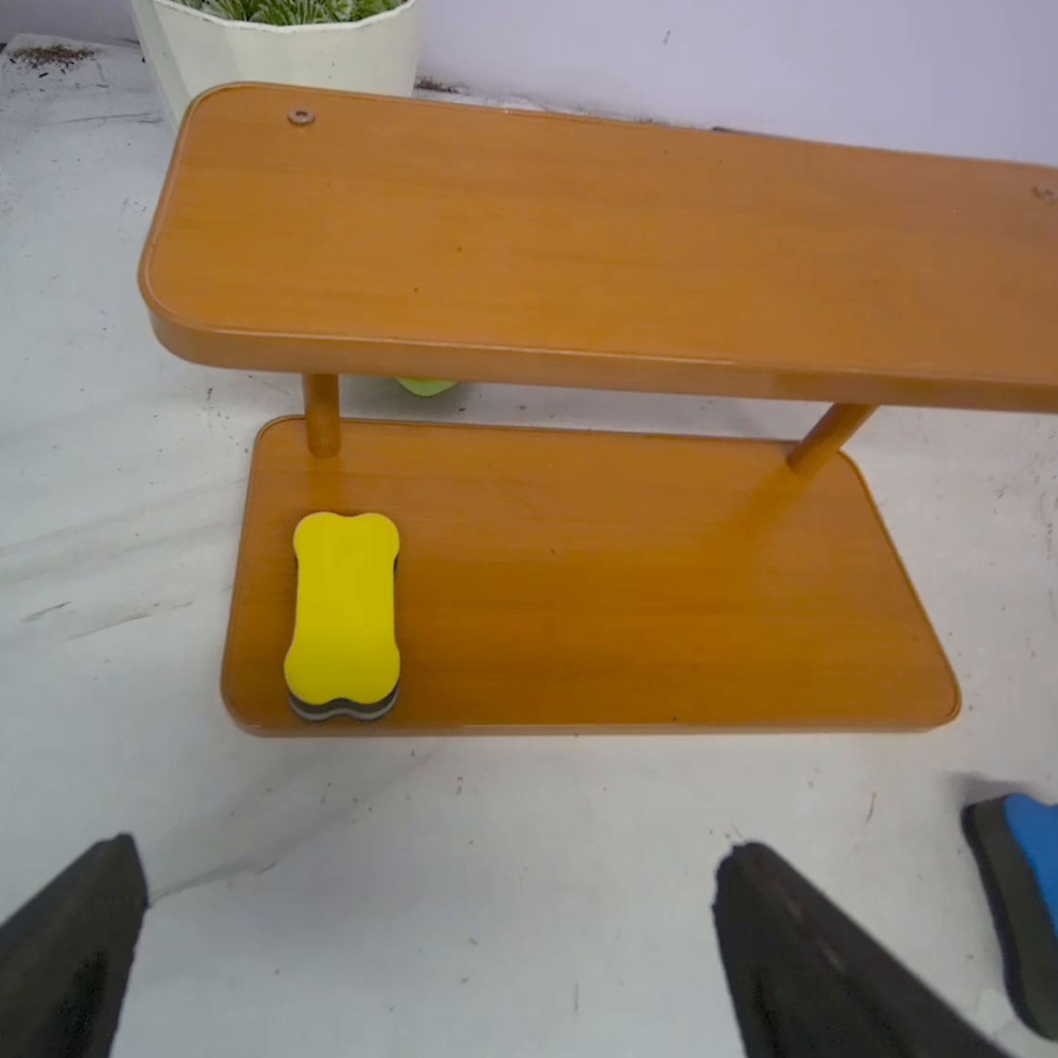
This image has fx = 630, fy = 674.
From the image, the width of the yellow eraser at (343, 663) is estimated at 3 centimetres.
Judging from the image, the yellow eraser at (343, 663) is about 7 centimetres long.
Seen from the camera, the yellow eraser at (343, 663) lies at a depth of 22 centimetres.
